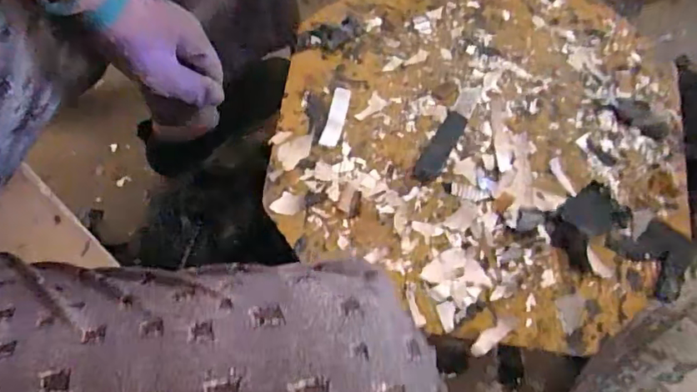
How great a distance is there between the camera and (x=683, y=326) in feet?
1.67

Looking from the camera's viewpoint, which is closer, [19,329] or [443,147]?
[19,329]

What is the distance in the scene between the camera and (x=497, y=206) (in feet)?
1.52

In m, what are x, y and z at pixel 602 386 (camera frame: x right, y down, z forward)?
(0.238, 0.179, 0.509)

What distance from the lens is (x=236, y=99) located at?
76.7 centimetres

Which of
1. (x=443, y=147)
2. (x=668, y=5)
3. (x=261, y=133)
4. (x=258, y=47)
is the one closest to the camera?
(x=443, y=147)

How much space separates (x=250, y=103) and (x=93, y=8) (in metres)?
0.40

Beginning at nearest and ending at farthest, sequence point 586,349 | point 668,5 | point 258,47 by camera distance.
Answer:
point 586,349, point 258,47, point 668,5

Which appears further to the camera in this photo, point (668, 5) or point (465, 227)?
point (668, 5)

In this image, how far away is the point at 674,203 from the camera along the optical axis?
1.526 feet

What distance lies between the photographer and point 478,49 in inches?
20.55

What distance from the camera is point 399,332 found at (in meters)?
0.25

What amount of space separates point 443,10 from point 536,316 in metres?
0.30

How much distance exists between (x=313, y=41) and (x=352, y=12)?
5.4 centimetres

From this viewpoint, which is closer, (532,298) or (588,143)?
(532,298)

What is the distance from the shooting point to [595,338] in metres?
0.43

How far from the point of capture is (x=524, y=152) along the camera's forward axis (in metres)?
0.48

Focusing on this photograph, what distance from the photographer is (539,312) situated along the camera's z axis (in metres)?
0.43

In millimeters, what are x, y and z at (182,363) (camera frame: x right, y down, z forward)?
(-69, 70, 226)

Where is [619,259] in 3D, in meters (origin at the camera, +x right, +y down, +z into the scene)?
(0.224, 0.053, 0.448)

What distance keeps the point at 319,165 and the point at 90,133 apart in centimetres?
45.2

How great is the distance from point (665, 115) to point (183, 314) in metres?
0.46

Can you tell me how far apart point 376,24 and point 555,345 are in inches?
13.16
